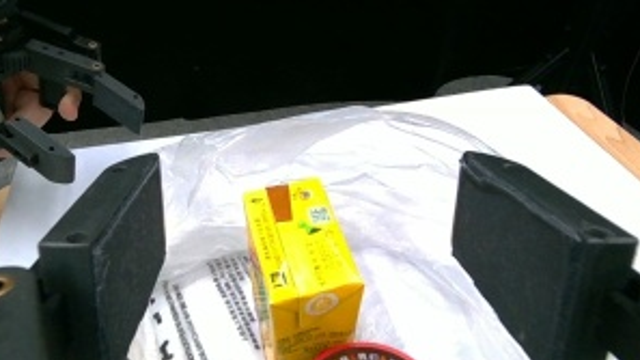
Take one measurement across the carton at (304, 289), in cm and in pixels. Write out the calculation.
Physical size ≈ 4.1 cm
Endpoints: (266, 295), (364, 281)
Size in pixels = √((364 − 266)² + (295 − 281)²) = 99 px
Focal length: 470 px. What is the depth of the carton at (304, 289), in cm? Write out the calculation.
Depth = focal length × physical size / size in pixels = 470 × 4.1 / 99 = 19.5 cm
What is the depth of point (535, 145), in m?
0.409
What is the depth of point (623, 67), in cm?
122.6
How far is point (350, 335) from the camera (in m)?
0.215
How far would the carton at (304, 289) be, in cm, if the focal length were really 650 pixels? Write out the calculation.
Depth = focal length × physical size / size in pixels = 650 × 4.1 / 99 = 26.9 cm
